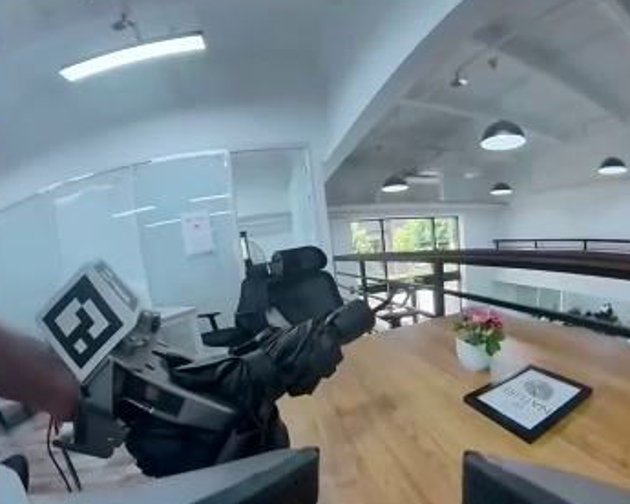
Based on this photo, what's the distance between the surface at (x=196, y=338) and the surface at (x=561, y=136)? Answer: 24.5 feet
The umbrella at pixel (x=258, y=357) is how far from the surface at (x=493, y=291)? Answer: 26.4 feet
